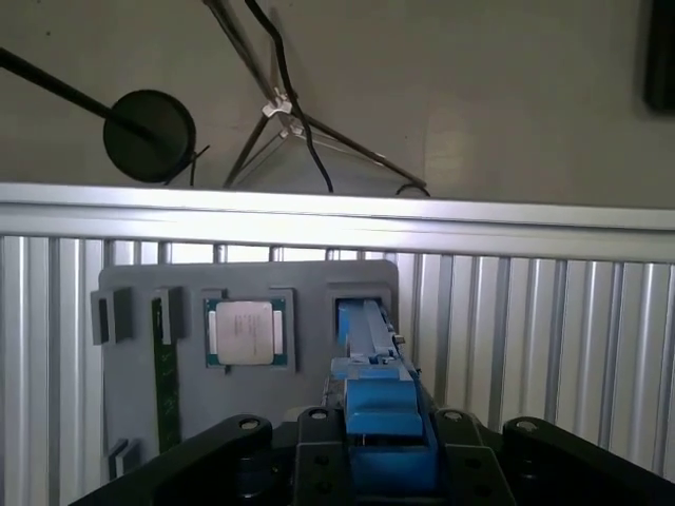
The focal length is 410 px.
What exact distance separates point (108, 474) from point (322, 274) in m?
0.20

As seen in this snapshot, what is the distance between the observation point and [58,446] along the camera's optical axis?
29.9 centimetres

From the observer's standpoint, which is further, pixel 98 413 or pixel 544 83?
pixel 544 83

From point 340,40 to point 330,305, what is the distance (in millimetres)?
982

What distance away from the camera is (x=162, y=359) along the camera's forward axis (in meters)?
0.27

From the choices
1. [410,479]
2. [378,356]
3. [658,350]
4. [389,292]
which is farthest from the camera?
[658,350]

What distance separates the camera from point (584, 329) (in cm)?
29.0

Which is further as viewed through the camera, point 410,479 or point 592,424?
point 592,424

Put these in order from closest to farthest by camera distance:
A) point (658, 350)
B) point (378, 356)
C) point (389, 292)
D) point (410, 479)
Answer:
point (410, 479) → point (378, 356) → point (389, 292) → point (658, 350)

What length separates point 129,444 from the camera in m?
0.29

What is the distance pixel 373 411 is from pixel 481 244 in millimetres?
212

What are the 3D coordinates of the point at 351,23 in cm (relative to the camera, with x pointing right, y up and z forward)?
(3.2, 59.8, 105.8)

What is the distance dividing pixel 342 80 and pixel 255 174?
1.089 ft

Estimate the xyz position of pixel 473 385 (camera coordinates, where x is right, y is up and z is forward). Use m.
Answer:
(0.095, -0.092, 0.293)

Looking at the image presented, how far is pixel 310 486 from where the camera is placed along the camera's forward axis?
7.3cm

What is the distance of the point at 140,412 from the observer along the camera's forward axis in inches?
11.35

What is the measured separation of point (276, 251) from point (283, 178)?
0.82 metres

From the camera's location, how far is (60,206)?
0.953ft

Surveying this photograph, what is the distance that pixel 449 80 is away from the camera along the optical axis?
107.2 centimetres

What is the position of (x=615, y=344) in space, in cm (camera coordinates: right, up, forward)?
(19.6, -6.3, 29.0)

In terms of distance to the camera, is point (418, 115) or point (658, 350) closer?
point (658, 350)

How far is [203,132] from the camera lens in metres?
1.09

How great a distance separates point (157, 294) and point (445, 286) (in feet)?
0.63
